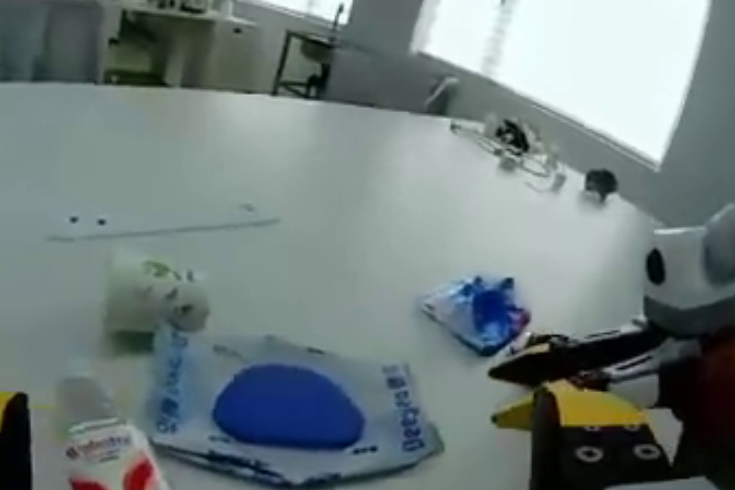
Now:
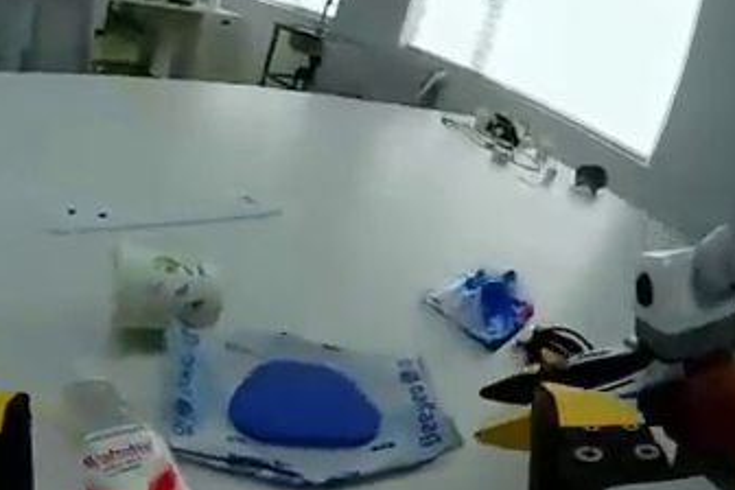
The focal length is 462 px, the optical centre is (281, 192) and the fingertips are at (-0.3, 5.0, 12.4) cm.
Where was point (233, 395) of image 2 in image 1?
[219, 397]
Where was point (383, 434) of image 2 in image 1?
[366, 438]
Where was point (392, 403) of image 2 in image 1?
[376, 408]
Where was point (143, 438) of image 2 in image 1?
[123, 432]
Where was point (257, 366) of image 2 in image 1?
[243, 369]
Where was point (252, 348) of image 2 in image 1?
[240, 352]
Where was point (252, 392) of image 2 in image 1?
[237, 394]
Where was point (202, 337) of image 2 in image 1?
[191, 340]
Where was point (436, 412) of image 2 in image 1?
[419, 417]
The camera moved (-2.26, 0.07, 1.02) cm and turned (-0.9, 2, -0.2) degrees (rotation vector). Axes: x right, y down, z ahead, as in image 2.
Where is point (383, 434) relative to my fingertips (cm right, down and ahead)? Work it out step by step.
Match in image 1: (366, 438)
Lens distortion: too large to triangulate
Depth by eye ≈ 30.1 cm
Right of the camera ≈ 7.6 cm
Down from the camera ≈ 17.8 cm
Offset = (right, down, depth) - fingertips = (7.6, 17.8, 30.1) - (-0.3, 5.0, 12.4) = (7.9, 12.8, 17.7) cm
Is that point where the fingertips would close? no
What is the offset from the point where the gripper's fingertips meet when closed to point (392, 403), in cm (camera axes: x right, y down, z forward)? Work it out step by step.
Match in image 1: (376, 408)
Lens distortion: noticeable, but triangulation still works here
With the camera's turn undone = (376, 408) rotated by (0.9, -2, 0.2) degrees = (358, 398)
Disparity in x = 358 - 392 = -34 px
Pixels from centre = 358 - 281 = 77 px
Depth = (focal length * move right - pixels from centre * move ahead) / disparity = (462 * (-2.26) - 77 * 1.02) / (-34) = (-1044.12 - 78.54) / (-34) = -1122.66 / (-34) = 33.0 cm
Right of the camera ≈ 8.8 cm
Down from the camera ≈ 16.7 cm
Offset = (right, down, depth) - fingertips = (8.8, 16.7, 33.0) - (-0.3, 5.0, 12.4) = (9.1, 11.7, 20.6) cm
Is that point where the fingertips would close? no
